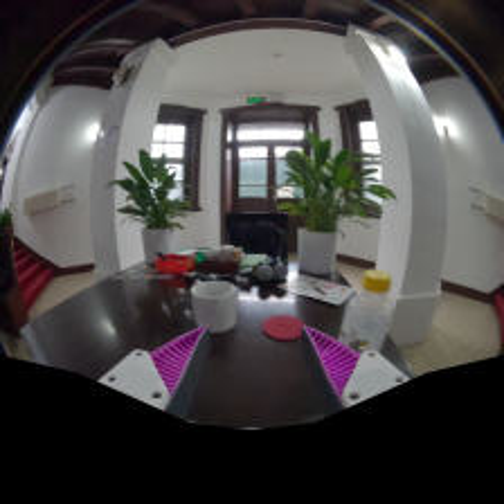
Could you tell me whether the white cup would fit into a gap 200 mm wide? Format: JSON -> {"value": true}
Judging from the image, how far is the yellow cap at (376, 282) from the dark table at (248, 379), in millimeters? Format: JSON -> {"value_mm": 221}
